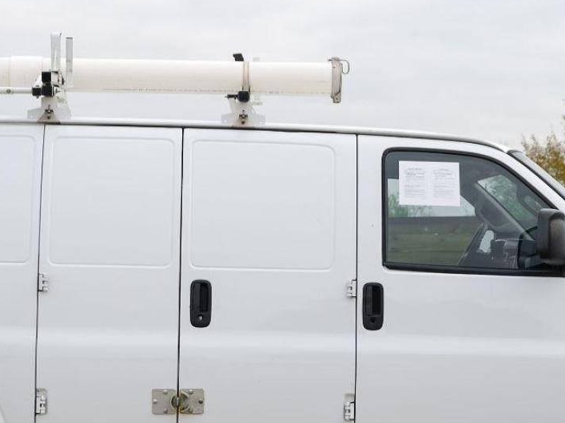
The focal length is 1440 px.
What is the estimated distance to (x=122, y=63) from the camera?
7.39 metres

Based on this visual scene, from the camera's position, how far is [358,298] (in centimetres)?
706

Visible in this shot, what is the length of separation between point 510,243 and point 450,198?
0.38m

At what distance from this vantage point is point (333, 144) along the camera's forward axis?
23.8ft

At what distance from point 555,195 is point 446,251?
64 cm

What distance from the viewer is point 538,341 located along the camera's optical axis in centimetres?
713

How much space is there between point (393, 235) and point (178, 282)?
1.10 metres

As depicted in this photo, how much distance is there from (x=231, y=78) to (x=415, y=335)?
159cm

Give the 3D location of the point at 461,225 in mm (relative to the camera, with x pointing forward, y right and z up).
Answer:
(7225, 895, -71)

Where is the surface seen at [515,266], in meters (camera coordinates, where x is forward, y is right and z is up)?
(7.20, 1.16, -0.27)

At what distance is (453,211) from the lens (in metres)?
7.24

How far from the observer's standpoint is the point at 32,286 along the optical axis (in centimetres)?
699

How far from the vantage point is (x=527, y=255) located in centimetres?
720

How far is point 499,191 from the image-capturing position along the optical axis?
24.0ft

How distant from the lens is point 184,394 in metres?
7.00

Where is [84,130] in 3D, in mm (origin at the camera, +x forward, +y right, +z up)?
(7210, -995, 407)
